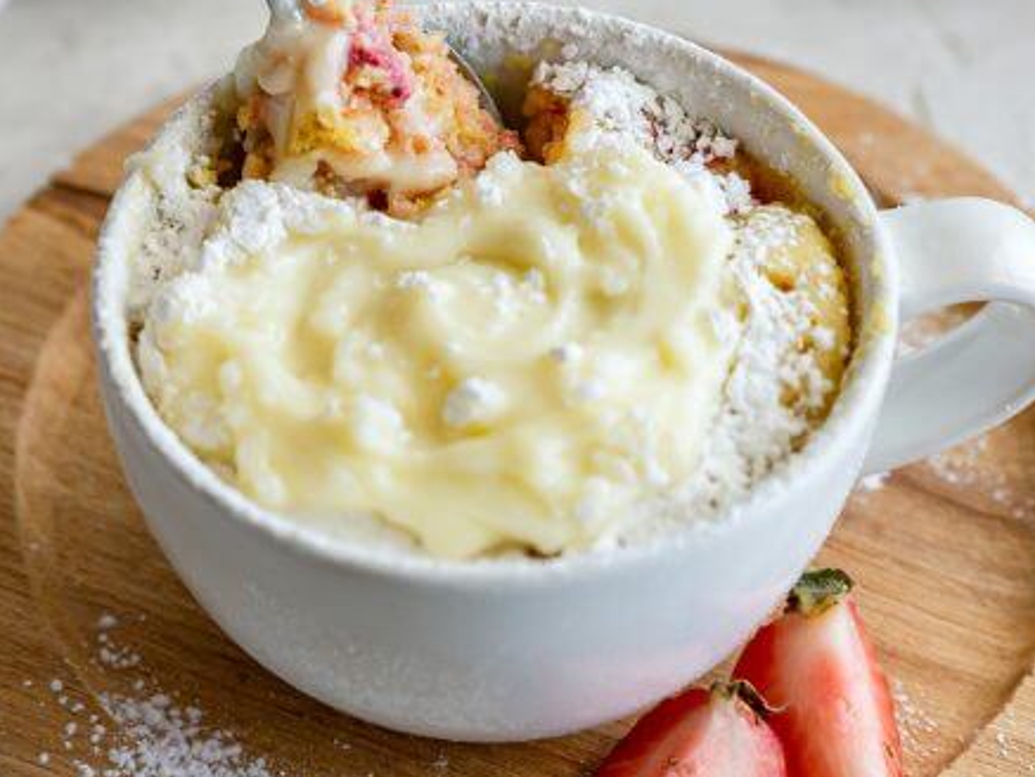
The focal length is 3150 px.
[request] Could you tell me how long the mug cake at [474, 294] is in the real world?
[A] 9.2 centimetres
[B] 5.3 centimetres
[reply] [A] 9.2 centimetres
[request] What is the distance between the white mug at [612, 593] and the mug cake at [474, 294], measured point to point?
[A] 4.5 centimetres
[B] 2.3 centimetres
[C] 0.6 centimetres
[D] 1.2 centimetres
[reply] [A] 4.5 centimetres
